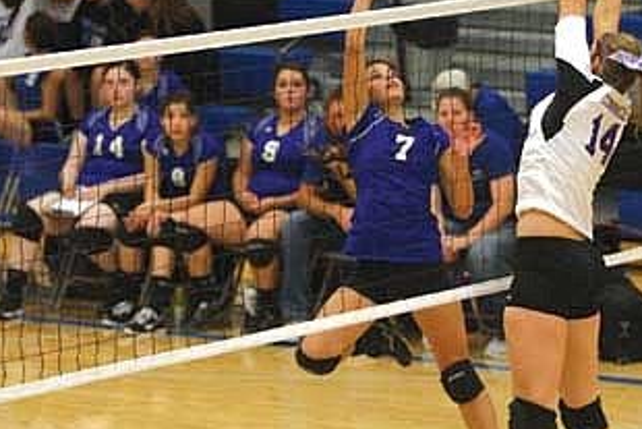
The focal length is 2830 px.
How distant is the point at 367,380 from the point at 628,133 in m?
2.84

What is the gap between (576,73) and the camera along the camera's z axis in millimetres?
9790

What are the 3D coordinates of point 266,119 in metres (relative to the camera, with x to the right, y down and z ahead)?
(-0.31, -0.54, 15.92)

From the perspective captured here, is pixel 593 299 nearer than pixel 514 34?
Yes

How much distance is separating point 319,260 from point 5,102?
3.26 metres

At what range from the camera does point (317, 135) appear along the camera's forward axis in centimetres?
1561

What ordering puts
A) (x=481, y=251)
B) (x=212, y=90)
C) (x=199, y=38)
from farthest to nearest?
(x=212, y=90) → (x=481, y=251) → (x=199, y=38)

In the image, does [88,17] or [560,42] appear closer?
[560,42]

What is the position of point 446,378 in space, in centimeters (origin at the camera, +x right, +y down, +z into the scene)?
(49, 64, 1101)

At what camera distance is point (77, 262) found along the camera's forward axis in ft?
54.7

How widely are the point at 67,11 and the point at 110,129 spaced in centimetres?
318

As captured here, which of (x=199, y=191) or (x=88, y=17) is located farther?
(x=88, y=17)

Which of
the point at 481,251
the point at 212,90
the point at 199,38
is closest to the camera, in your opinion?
the point at 199,38

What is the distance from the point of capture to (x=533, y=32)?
18.2 m

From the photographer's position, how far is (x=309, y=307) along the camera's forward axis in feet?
52.1

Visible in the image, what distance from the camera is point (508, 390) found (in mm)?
14357

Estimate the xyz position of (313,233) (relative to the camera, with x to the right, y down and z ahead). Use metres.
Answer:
(-0.04, 0.10, 15.78)

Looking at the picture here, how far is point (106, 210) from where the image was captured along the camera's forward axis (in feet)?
53.6

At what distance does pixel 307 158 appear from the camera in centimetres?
1555

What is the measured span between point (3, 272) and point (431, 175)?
5.80 m

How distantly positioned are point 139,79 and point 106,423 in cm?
302

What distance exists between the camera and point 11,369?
14.7 m

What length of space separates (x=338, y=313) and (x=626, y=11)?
7909 mm
